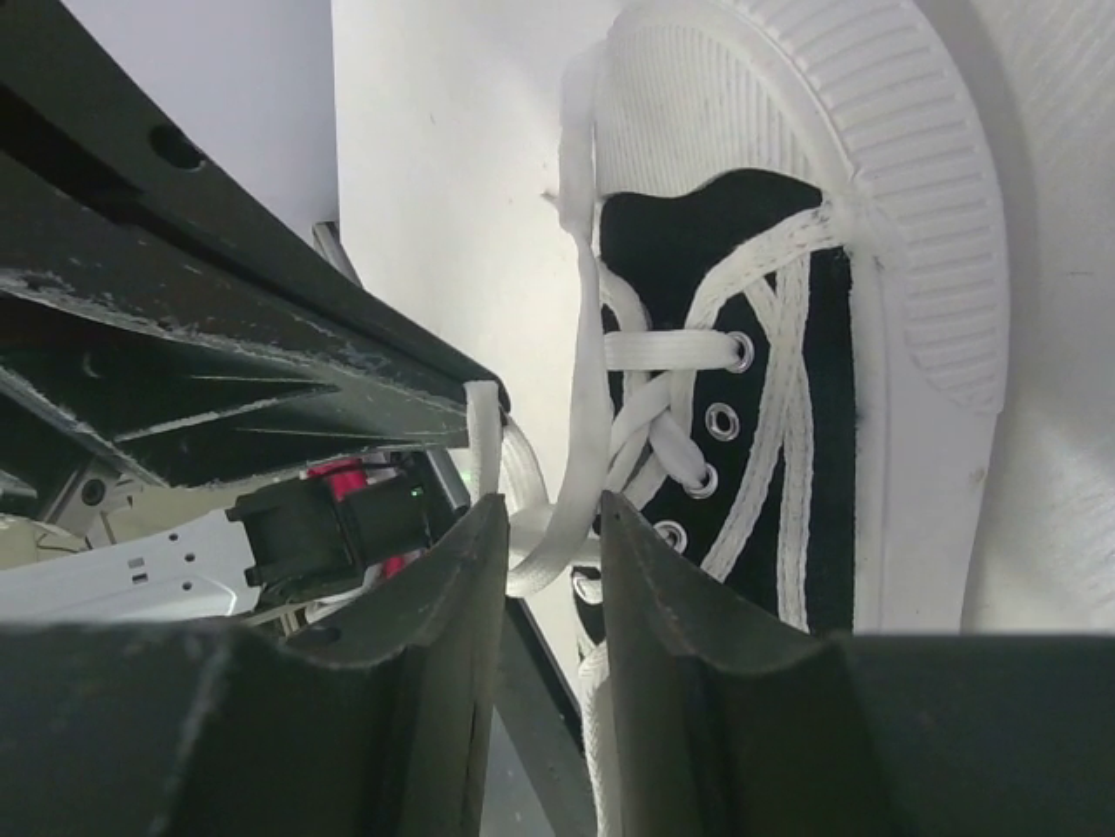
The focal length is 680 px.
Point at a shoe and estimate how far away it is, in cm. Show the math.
Location: (791, 339)
Edge pixels: (575, 368), (1006, 368)
Apparent size = 1006 - 575 = 431 px
True size: about 8.8 cm
Depth = focal length * true size / apparent size = 680 * 8.8 / 431 = 13.9 cm
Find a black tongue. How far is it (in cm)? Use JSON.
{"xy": [659, 243], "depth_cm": 15.6}
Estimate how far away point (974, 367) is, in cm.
13.0
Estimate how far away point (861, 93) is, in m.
0.118
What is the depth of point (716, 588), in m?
0.091
